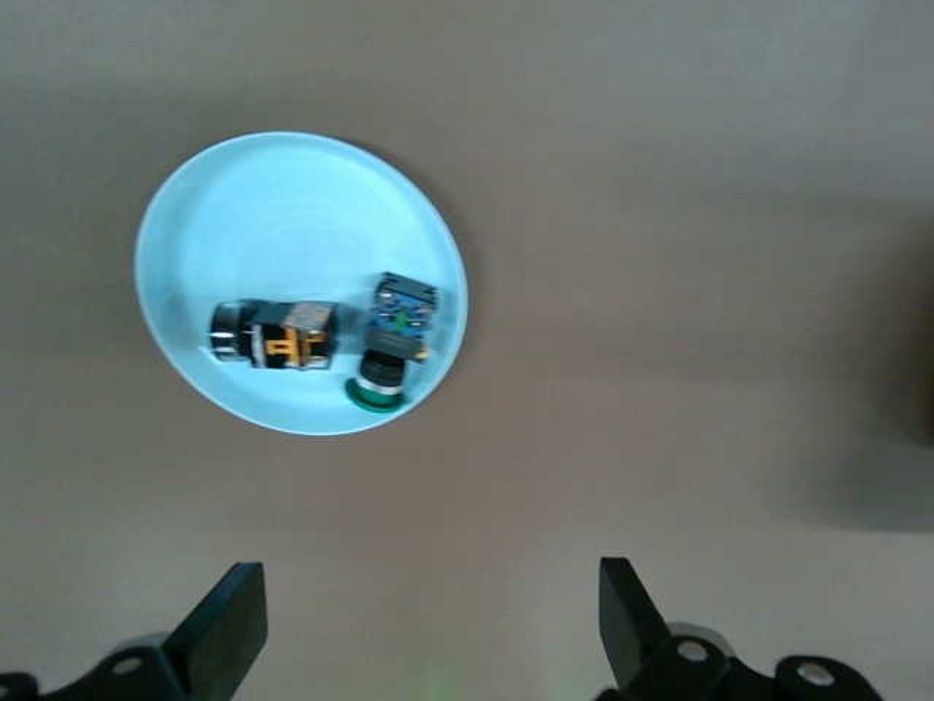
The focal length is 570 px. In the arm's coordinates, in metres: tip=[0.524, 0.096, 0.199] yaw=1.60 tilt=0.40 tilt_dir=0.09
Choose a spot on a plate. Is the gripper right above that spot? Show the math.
Plate: at (278, 205)
Going straight down, the gripper lands at: (444, 305)
Gap right in the picture ≈ -0.091 m
Gap up in the picture ≈ 0.061 m
Picture right, in the arm's axes = (cos(yaw), sin(yaw)) = (cos(1.60), sin(1.60)) = (-0.029, 1.000)
Picture up, in the arm's axes = (-sin(yaw), cos(yaw)) = (-1.000, -0.029)
Move = gap right × picture right + gap up × picture up = -0.091 × (-0.029, 1.000) + 0.061 × (-1.000, -0.029) = (-0.058, -0.093) m
New position = tip + move = (0.524, 0.096) + (-0.058, -0.093) = (0.466, 0.003) m
Length of the move = √((-0.058)² + (-0.093)²) = 0.110 m
Lined up (within 0.02 m)? 0.110 ≥ 0.02, so no
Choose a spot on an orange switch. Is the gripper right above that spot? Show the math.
Orange switch: at (275, 336)
Going straight down, the gripper lands at: (444, 305)
Gap right in the picture ≈ -0.094 m
Gap up in the picture ≈ -0.003 m
Picture right, in the arm's axes = (cos(yaw), sin(yaw)) = (cos(1.60), sin(1.60)) = (-0.029, 1.000)
Picture up, in the arm's axes = (-sin(yaw), cos(yaw)) = (-1.000, -0.029)
Move = gap right × picture right + gap up × picture up = -0.094 × (-0.029, 1.000) + (-0.003) × (-1.000, -0.029) = (0.006, -0.094) m
New position = tip + move = (0.524, 0.096) + (0.006, -0.094) = (0.530, 0.002) m
Length of the move = √(0.006² + (-0.094)²) = 0.094 m
Lined up (within 0.02 m)? 0.094 ≥ 0.02, so no
